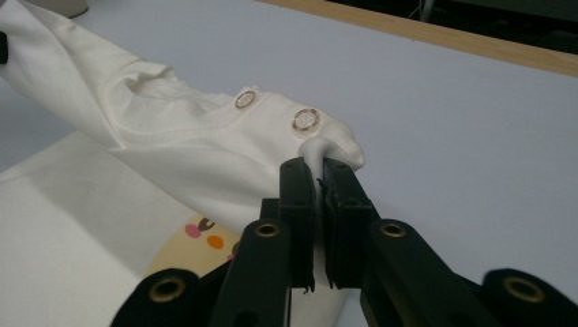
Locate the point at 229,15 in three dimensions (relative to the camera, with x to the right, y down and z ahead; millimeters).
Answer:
(-85, -213, 425)

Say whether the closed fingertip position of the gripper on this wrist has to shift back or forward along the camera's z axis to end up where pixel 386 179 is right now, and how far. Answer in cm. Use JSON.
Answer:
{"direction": "forward", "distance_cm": 10.9}

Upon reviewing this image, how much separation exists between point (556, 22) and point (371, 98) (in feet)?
6.736

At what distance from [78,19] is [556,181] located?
23.20 inches

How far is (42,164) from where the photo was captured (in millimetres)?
243

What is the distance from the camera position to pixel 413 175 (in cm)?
22.5

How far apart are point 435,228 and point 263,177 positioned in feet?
0.491

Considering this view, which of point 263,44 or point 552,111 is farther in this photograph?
point 263,44

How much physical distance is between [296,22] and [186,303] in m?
0.413

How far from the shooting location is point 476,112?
0.274 metres

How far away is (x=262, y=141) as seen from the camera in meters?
0.104

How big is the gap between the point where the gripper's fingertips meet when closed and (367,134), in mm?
154

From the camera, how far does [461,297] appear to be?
51 millimetres

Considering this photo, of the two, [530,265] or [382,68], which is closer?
[530,265]

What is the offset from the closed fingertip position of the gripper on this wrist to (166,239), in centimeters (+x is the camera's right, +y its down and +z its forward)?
(-8.9, 4.4, 8.4)

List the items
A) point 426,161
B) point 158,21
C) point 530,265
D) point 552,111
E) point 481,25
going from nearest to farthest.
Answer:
point 530,265
point 426,161
point 552,111
point 158,21
point 481,25

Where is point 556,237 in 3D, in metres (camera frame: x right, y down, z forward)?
(0.173, 0.048, 0.190)

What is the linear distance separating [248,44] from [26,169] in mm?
258

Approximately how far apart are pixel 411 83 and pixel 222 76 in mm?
197

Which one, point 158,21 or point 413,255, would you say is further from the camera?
point 158,21

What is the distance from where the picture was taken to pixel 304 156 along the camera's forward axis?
0.322 ft

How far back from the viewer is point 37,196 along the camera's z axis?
0.222 m

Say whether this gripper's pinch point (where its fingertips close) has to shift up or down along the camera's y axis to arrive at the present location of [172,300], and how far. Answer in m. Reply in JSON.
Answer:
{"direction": "down", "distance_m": 0.018}

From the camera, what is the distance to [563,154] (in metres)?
0.239

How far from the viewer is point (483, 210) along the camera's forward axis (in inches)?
8.05

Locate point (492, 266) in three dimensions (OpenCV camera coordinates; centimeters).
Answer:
(12.5, 6.3, 18.0)

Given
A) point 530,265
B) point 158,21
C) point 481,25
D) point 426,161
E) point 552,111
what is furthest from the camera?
point 481,25
